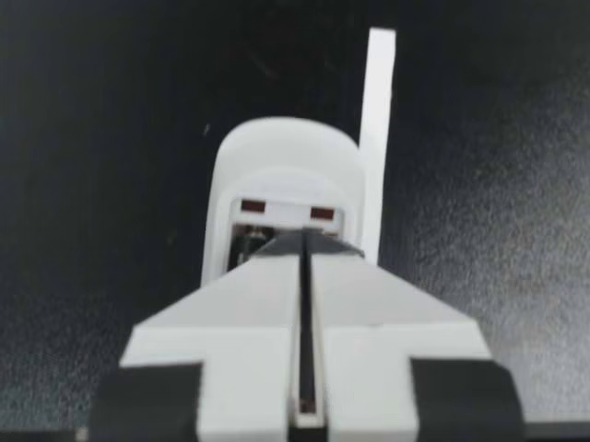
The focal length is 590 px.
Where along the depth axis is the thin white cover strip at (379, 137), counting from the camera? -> approximately 7.6 inches
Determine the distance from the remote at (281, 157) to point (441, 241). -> approximately 2.6 inches
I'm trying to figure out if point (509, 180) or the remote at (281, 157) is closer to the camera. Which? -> the remote at (281, 157)
